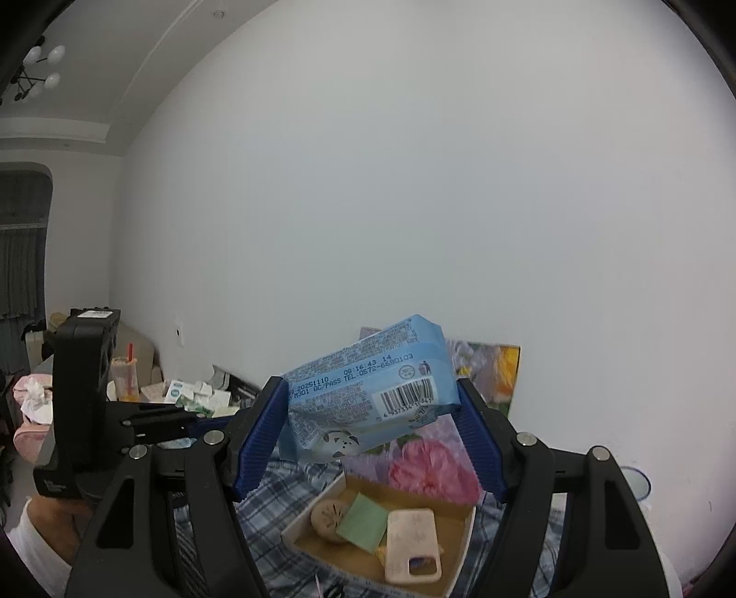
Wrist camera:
[request] When you look at this photo, can you tell me which of the two, point (301, 204) or point (461, 530), is positioned farther away from the camera that took it?
A) point (461, 530) B) point (301, 204)
[reply] B
[request] which one closer to camera, point (260, 283) or point (433, 485)?
A) point (260, 283) B) point (433, 485)
[reply] B
[request] Where along the depth axis is point (478, 362), counting from the camera?
A) 0.430 m B) 0.063 m C) 0.120 m D) 0.227 m
[reply] A
[request] Tell me how far into the scene point (524, 412) sits, measured from the camera.
A) 0.417 m B) 0.791 m
[reply] A
